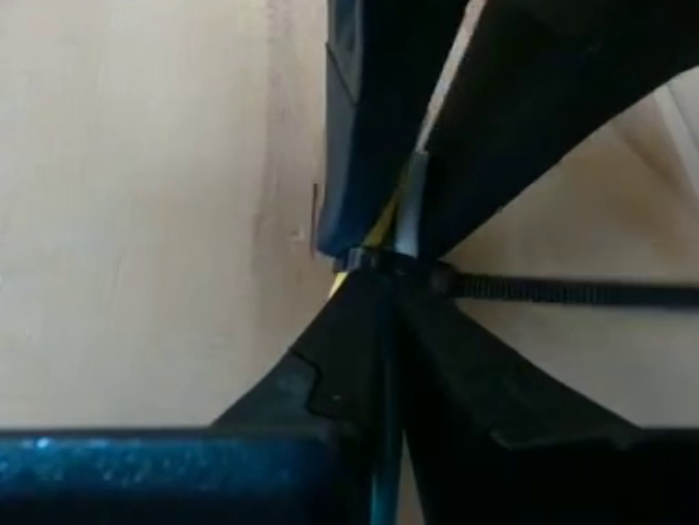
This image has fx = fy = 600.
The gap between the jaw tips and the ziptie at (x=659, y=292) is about 6.0 cm.
